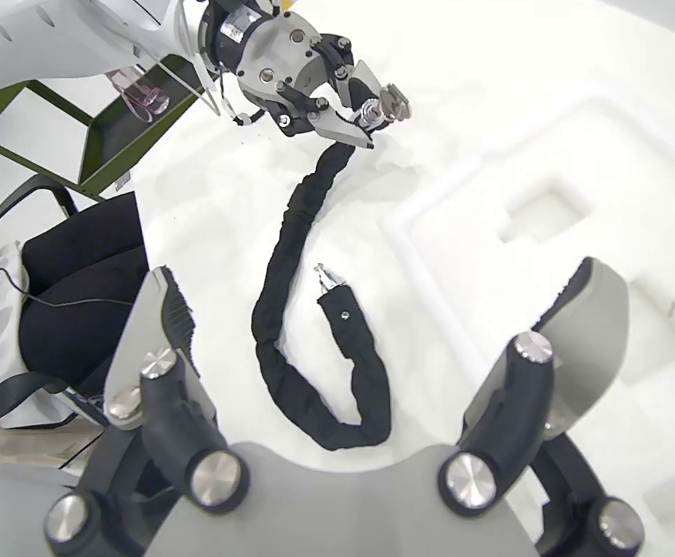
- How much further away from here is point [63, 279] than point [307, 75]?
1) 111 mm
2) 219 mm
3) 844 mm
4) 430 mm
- 4
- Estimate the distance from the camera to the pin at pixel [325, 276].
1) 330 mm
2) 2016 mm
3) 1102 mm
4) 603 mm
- 1
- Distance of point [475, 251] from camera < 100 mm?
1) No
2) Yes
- 1
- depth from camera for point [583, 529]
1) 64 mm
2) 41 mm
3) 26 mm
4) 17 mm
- 1
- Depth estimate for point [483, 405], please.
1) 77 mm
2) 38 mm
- 1
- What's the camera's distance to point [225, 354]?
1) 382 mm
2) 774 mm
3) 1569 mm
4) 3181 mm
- 1
